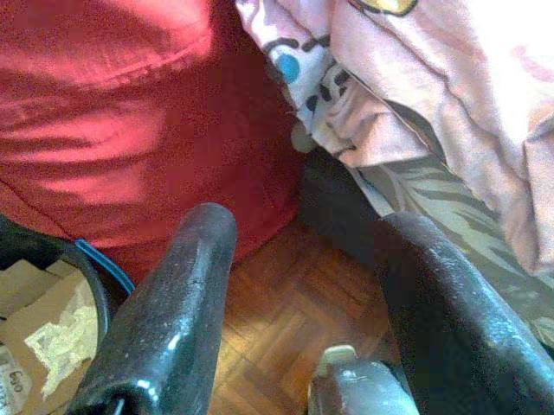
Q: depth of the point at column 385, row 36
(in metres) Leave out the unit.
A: 0.295
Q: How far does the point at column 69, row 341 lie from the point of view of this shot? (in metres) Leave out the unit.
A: 0.487
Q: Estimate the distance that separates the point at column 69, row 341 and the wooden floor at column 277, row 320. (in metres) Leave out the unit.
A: 0.331
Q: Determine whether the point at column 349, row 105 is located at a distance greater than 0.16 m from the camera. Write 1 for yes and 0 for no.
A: 1
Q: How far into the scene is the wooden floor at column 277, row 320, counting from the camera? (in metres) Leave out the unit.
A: 0.649
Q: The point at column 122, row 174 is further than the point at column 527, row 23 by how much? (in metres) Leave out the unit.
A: 0.111
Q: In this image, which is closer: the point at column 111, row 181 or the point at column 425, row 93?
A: point at column 425, row 93
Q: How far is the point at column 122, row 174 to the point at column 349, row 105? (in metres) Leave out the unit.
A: 0.249
